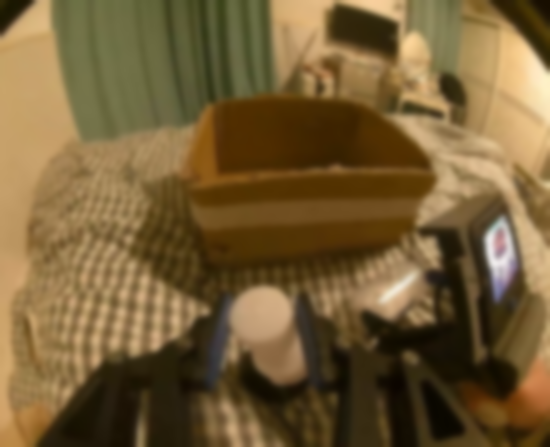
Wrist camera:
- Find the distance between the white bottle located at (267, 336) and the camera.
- 9.6 centimeters
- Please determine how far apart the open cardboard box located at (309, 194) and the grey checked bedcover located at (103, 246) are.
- 24.4 centimeters
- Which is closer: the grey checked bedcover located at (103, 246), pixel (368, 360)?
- pixel (368, 360)
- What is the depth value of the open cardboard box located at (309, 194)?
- 20.4 centimeters
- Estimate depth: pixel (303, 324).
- 9.5 centimeters
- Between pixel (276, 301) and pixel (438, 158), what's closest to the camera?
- pixel (276, 301)
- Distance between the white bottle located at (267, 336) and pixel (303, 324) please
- 1.8 centimeters
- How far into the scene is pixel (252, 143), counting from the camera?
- 40.0 centimeters
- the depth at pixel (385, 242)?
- 29.8 centimeters
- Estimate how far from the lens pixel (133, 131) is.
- 108.5 centimeters
